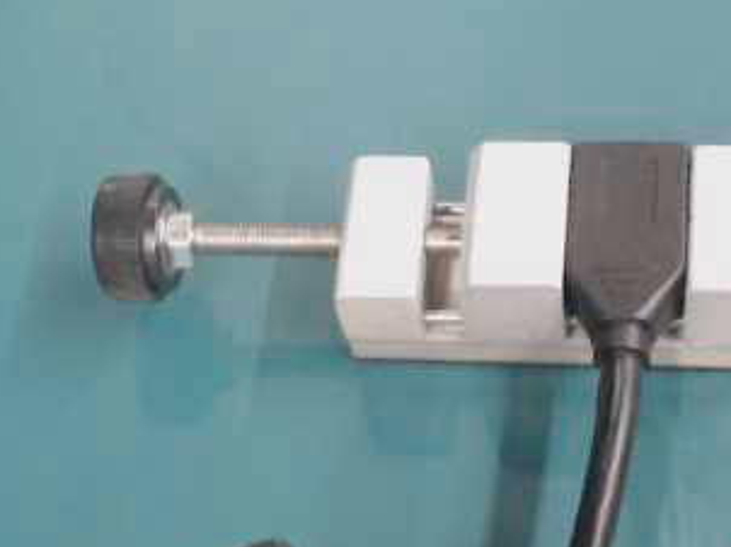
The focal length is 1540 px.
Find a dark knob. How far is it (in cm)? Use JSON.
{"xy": [131, 262], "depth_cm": 22.3}
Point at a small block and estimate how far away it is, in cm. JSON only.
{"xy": [519, 180], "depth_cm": 21.9}
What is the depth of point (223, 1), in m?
0.271
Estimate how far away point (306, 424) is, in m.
0.232
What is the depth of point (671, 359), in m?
0.227
